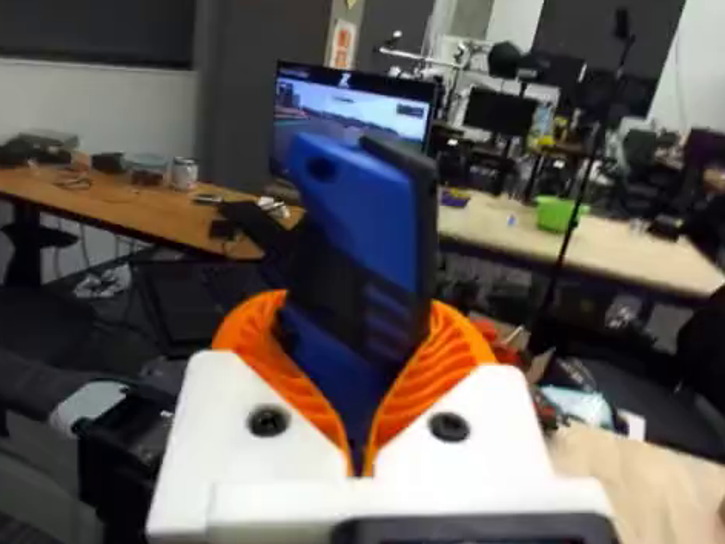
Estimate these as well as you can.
3D dist the point at (538, 235) to the point at (77, 91): 6.8 feet
3D dist the point at (297, 65) to the point at (558, 122): 15.5 feet
3D dist the point at (622, 368) to the point at (719, 315): 1.2 feet
distance camera to the point at (77, 91): 7.8 feet
